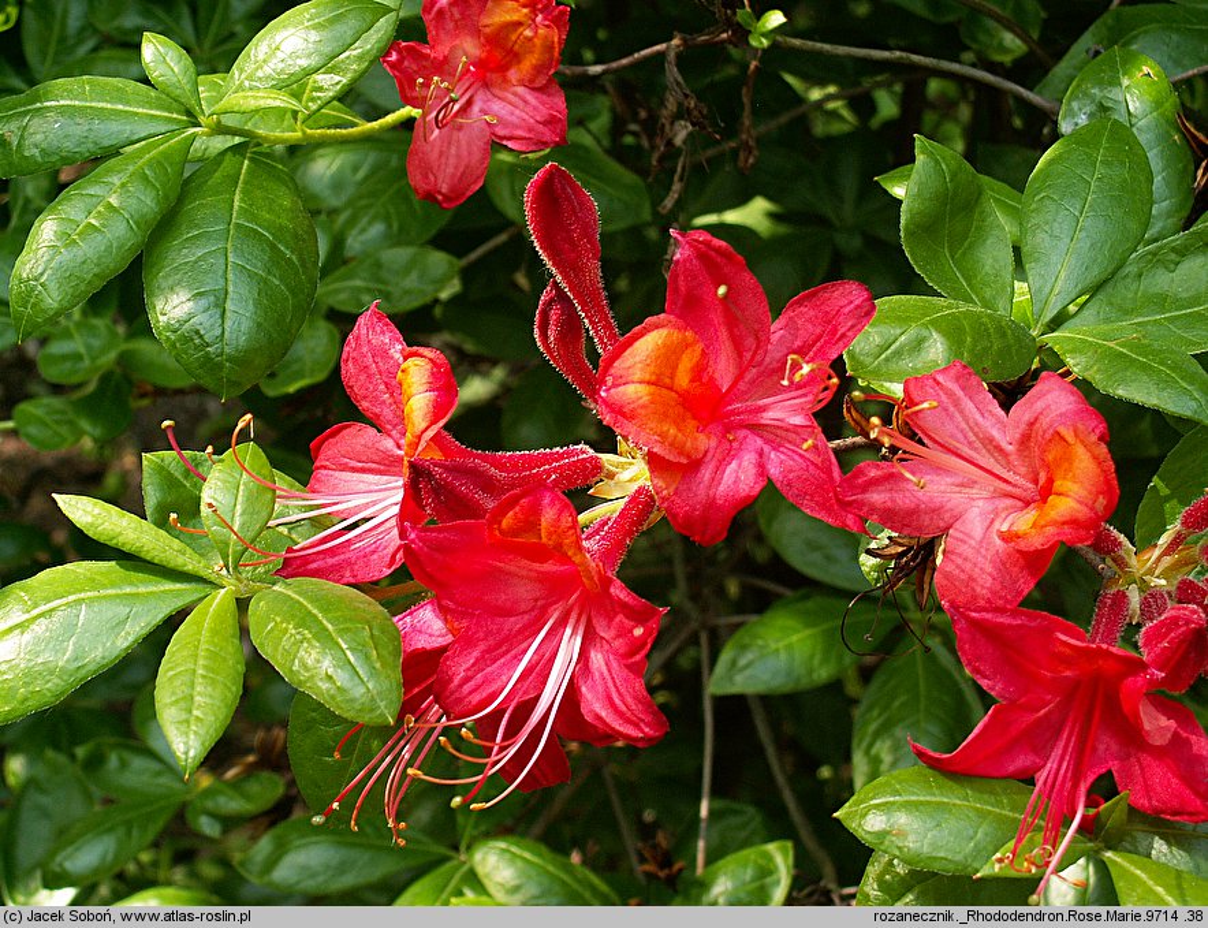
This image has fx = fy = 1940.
| width of the red azalea flower near x=540, y=634 in scene | 5 cm |
| the green leaf near x=231, y=271 width across | 3 cm |
| farther object (the red azalea flower near x=540, y=634 | the branch near x=924, y=63) | The branch |
| the green leaf near x=231, y=271 to the red azalea flower near x=540, y=634 straight line | 10 cm |
